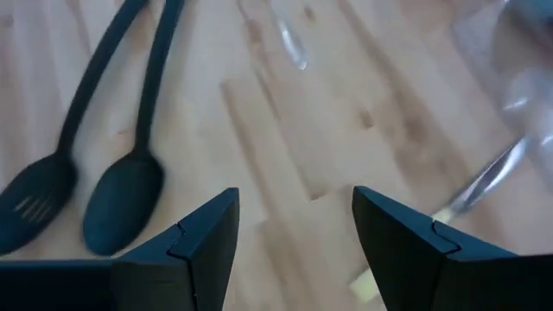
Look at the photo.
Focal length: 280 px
1. Printing this photo line by line beginning at the top, would the black spoon handle located at 104,46 start printing earlier than the long black spoon located at 127,191?
A: no
B: yes
B
2. To centre the long black spoon located at 127,191, which direction would be counterproductive to pan, right or left?
A: left
B: right
B
3. Reading the photo row by row from the top, which of the black spoon handle located at 104,46 or the long black spoon located at 127,191 would you reach first?
A: the long black spoon
B: the black spoon handle
B
4. If the gripper moves right in the camera's view, relative to the long black spoon located at 127,191 is it heading toward it or away from it?
A: away from it
B: toward it
A
